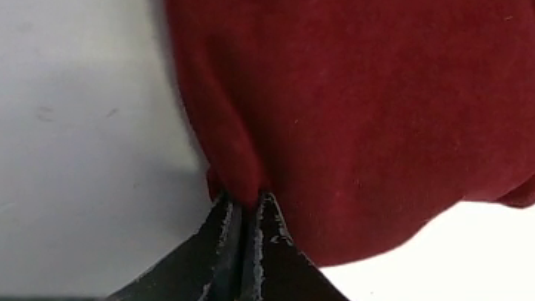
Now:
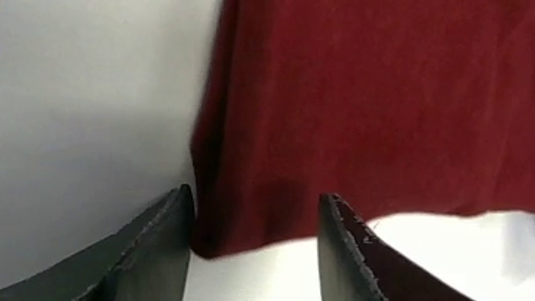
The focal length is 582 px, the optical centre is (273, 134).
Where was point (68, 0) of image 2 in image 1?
out of view
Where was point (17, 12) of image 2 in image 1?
out of view
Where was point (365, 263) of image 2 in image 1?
on the gripper
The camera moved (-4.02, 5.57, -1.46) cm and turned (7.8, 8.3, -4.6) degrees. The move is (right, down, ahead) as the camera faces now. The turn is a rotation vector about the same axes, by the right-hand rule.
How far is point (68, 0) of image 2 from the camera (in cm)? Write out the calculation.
Same point in image 1: out of view, so can't triangulate
Depth by eye ≈ 11.5 cm
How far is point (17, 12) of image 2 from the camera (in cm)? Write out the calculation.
Same point in image 1: out of view, so can't triangulate
Depth by eye ≈ 10.9 cm
